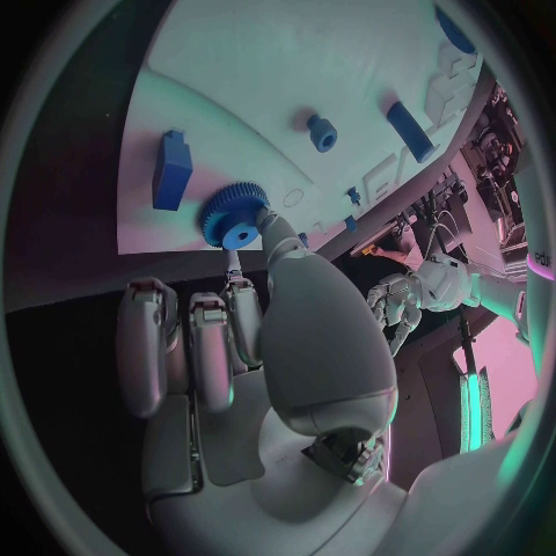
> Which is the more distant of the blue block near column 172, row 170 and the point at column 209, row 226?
Probably the point at column 209, row 226.
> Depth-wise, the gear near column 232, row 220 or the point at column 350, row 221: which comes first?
The gear near column 232, row 220, I think.
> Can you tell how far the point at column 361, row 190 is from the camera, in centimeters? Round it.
Roughly 20 cm.
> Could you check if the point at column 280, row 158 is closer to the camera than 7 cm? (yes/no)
no
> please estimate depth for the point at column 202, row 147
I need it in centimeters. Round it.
The point at column 202, row 147 sits about 7 cm away.
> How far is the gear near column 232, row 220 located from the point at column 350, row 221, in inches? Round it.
~10 in
